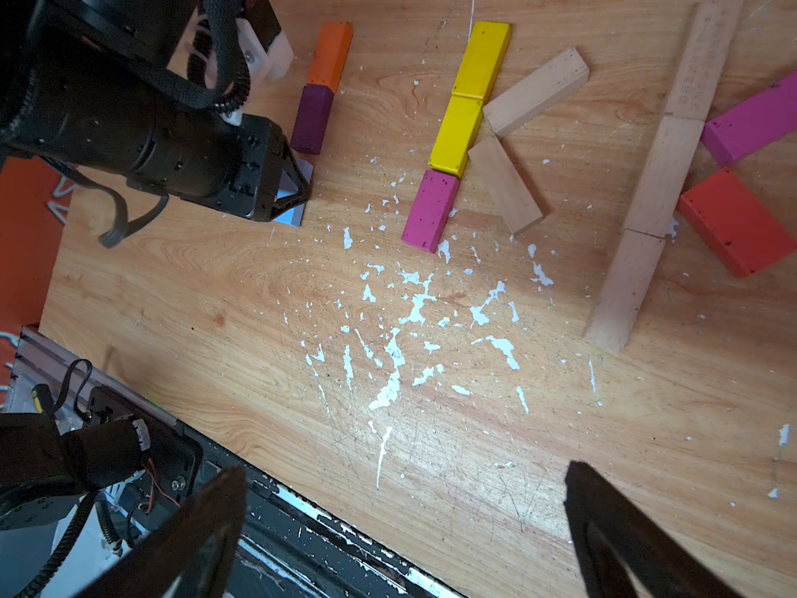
tool tip to the magenta block at (428, 217) along axis: 215 mm
delta to the purple block at (790, 102) (gripper frame): 231 mm to the right, 93 mm up, 169 mm forward
lateral correction for the red block at (733, 223): Right
alignment offset from the gripper's centerline to the orange block at (335, 32): 76 mm to the left, 155 mm up
L/R of the magenta block at (428, 217) w.r.t. gripper: Right
